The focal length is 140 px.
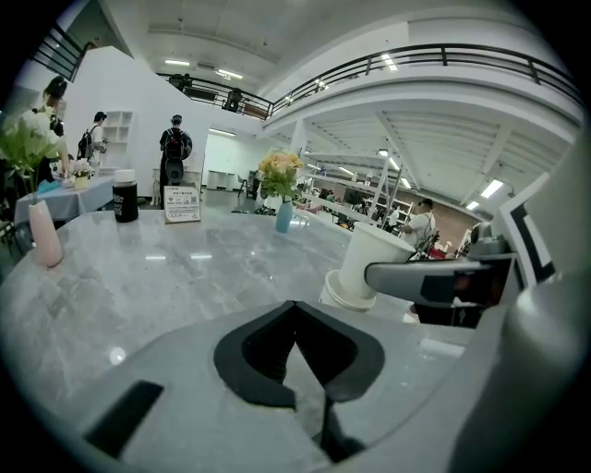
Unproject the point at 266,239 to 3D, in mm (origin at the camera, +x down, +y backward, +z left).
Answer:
(21, -451, 97)

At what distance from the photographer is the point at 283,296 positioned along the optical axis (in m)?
0.24

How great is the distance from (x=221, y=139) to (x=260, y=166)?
17.163 feet

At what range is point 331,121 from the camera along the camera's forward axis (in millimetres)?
2767

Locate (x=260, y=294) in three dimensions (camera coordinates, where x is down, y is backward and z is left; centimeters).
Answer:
(10.9, -23.5, 6.3)

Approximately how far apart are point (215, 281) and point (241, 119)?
541.9 centimetres

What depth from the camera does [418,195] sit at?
169.49 inches

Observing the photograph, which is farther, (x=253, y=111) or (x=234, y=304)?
(x=253, y=111)

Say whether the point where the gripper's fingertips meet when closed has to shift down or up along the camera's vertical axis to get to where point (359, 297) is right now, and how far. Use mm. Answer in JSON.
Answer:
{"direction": "down", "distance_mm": 21}

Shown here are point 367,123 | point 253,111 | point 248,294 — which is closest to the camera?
point 248,294

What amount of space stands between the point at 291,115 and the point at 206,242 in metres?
3.94

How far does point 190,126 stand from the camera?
2.15 meters

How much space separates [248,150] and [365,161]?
4.36m

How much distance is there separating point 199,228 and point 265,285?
303 millimetres

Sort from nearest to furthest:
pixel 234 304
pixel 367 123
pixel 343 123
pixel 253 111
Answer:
1. pixel 234 304
2. pixel 367 123
3. pixel 343 123
4. pixel 253 111

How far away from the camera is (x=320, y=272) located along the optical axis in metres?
0.35

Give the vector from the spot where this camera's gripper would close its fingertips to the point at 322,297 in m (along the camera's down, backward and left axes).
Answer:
(0.034, -0.066, -0.028)

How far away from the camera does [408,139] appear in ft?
7.28

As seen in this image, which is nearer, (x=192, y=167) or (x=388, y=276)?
(x=388, y=276)

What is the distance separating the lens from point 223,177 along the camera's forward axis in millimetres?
4532

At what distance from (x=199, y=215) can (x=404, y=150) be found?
14.087 feet

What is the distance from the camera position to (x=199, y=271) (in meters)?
0.24

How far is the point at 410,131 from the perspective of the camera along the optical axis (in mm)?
1905

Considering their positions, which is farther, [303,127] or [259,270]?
[303,127]

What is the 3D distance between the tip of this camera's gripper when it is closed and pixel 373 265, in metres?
0.07

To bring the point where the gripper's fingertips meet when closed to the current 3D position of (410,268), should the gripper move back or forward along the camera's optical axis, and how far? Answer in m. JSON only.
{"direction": "back", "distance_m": 0.020}

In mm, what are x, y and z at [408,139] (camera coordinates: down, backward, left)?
(-2053, -2185, -2441)
